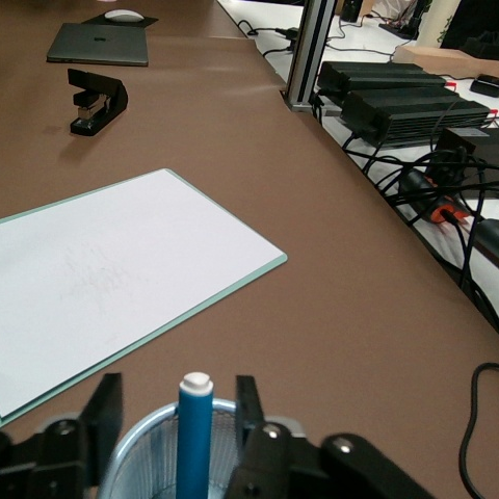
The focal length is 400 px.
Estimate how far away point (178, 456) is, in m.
0.178
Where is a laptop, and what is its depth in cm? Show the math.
Position in the image: (87, 44)
Edge pixels: (53, 42), (146, 46)
Apparent size = √((146 − 53)² + (46 − 42)²) = 93 px
True size ≈ 21.2 cm
Depth = focal length × true size / apparent size = 400 × 21.2 / 93 = 91.2 cm
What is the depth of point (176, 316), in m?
0.352
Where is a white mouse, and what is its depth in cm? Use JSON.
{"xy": [117, 16], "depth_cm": 117.1}
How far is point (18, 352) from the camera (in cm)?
30.6
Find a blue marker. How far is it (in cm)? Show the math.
Position in the image: (197, 387)
Edge pixels: (178, 435), (210, 436)
Apparent size = √((210 − 178)² + (436 − 435)²) = 32 px
True size ≈ 1.4 cm
Depth = focal length × true size / apparent size = 400 × 1.4 / 32 = 17.5 cm
